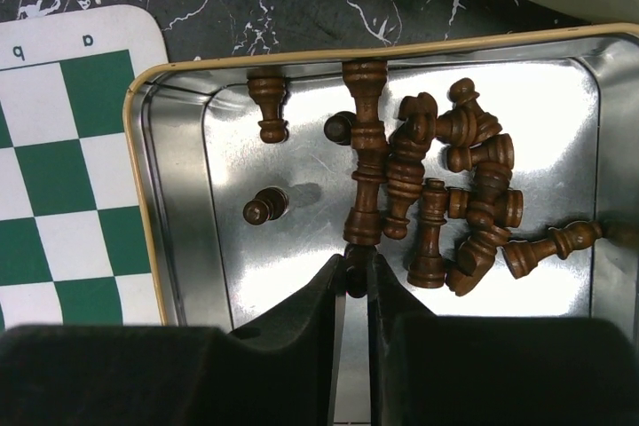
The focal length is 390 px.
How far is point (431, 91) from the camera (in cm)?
17.1
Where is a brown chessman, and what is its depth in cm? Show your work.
Location: (571, 239)
Opposite edges: (507, 263), (599, 224)
Span in the image = sqrt((599 - 507)^2 + (263 - 224)^2) = 100 px
Real span: about 4.4 cm
Depth = focal length * real span / span in the image = 390 * 4.4 / 100 = 17.2 cm
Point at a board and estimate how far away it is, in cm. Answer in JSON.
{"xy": [74, 277], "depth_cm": 20.9}
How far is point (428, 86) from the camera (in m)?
0.171
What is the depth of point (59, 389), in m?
0.030
